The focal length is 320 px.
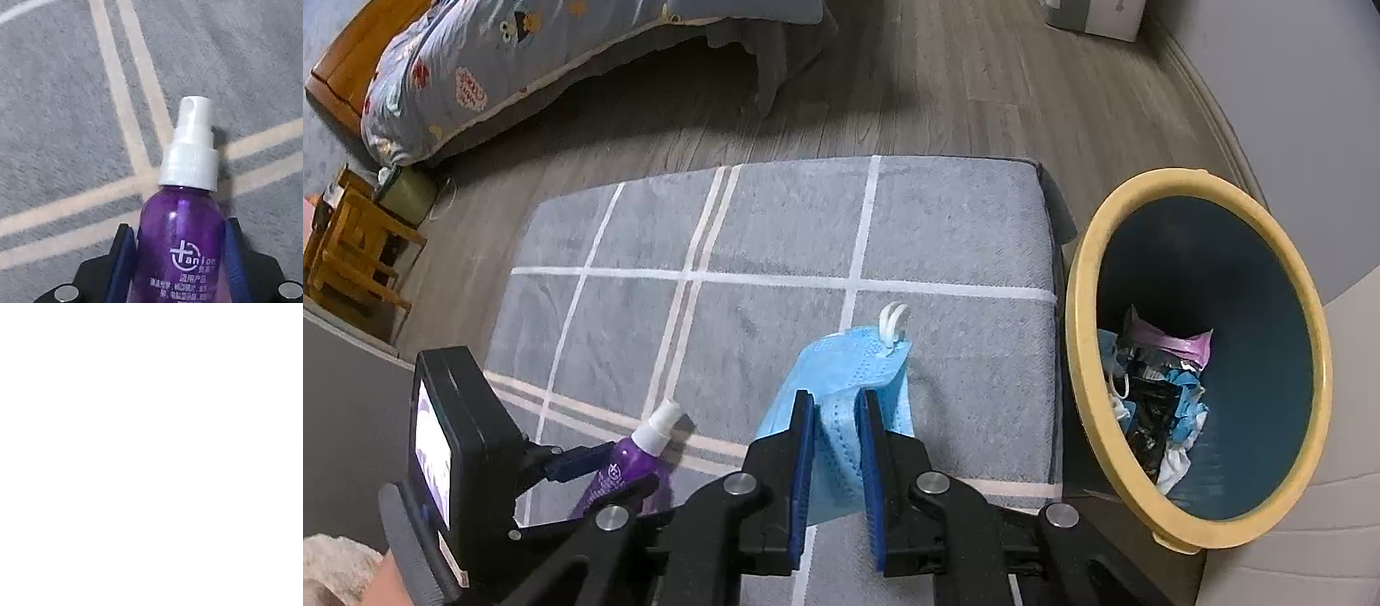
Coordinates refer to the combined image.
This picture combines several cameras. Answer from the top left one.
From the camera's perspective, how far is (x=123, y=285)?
0.309ft

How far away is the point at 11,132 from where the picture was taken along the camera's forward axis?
0.149 meters

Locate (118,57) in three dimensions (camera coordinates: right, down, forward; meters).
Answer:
(-0.017, -0.046, 0.154)

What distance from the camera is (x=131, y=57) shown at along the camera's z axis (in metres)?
0.154

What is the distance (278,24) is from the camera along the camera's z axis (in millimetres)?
152

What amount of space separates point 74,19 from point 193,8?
2.53 inches

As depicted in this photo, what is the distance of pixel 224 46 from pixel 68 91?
8.1 centimetres

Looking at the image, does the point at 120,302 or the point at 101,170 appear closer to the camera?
the point at 120,302

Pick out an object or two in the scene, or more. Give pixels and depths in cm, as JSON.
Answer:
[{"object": "purple spray bottle", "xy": [180, 277], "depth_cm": 10.4}, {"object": "grey rug", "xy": [12, 79], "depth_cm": 15.6}]

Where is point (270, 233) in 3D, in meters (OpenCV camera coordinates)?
(0.052, 0.036, 0.130)

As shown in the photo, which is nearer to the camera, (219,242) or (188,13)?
(219,242)

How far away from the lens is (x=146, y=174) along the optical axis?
0.141 metres

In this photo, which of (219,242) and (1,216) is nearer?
(219,242)

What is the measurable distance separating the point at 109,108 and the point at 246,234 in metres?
0.085

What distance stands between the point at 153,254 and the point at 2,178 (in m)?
0.084

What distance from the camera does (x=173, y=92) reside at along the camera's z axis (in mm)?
148

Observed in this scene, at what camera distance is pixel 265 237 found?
0.130 meters

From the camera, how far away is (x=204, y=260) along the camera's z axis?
10.7cm
